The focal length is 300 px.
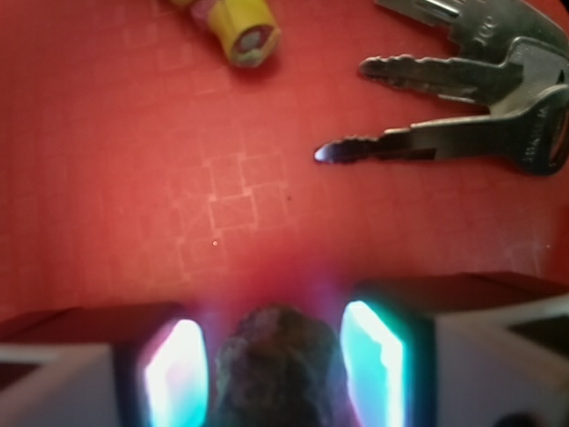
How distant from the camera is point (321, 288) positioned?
67 mm

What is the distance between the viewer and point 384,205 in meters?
0.070

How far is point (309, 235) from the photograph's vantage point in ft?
0.224

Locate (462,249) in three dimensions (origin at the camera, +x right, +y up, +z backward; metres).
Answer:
(0.042, -0.008, -0.070)

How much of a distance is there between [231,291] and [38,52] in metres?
0.079

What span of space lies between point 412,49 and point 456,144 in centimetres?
2.7

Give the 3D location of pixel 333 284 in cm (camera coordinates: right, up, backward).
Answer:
(1.1, -1.6, -6.7)

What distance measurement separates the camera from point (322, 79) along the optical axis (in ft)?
0.238

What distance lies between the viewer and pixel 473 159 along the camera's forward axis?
0.237 feet

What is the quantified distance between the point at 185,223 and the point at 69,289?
3.1 centimetres

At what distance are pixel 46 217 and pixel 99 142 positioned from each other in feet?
0.071

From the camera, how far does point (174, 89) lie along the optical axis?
7.0 cm

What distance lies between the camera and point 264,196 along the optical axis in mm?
69

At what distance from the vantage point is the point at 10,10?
0.070 metres

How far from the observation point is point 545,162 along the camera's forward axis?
70mm

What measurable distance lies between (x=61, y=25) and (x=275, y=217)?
3.00 inches

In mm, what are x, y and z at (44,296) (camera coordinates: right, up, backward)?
(-55, -19, -63)

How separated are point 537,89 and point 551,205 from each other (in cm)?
2.9
